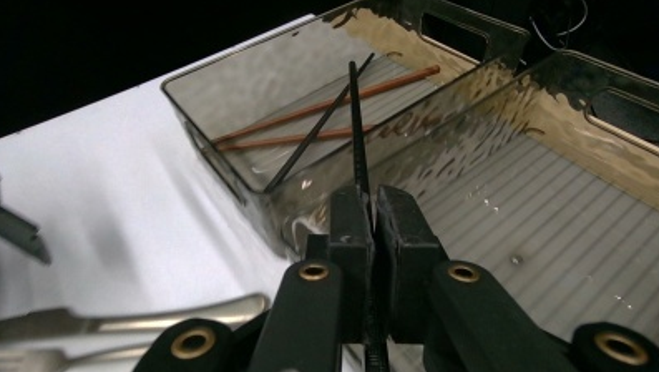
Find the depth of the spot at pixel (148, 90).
approximately 412 millimeters
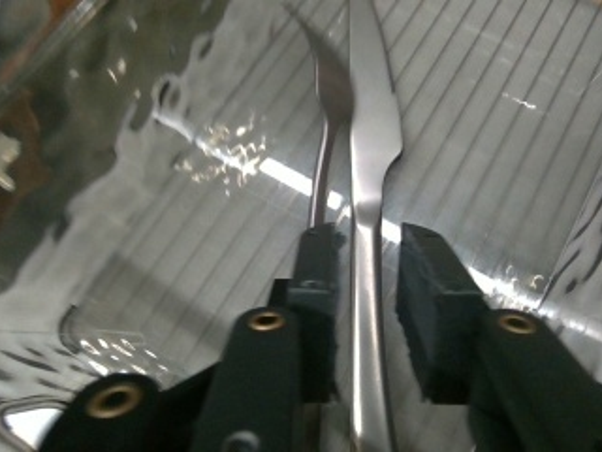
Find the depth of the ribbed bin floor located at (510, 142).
approximately 162 millimeters
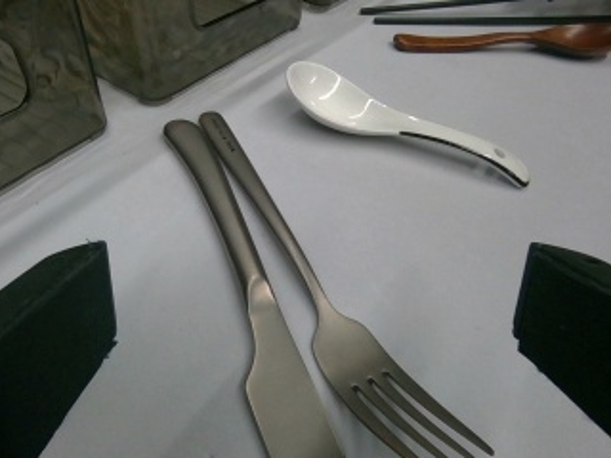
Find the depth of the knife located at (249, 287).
approximately 150 millimeters
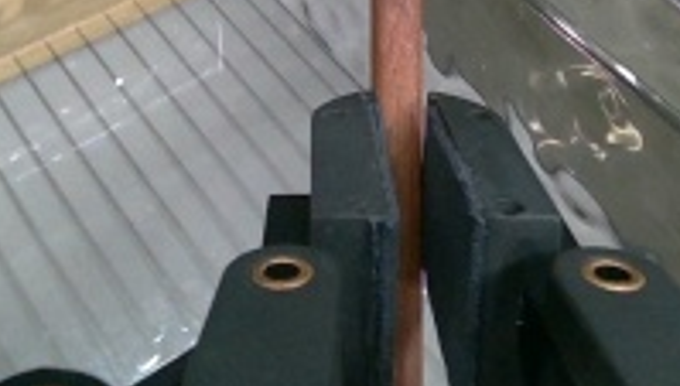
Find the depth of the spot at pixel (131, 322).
approximately 183 millimeters
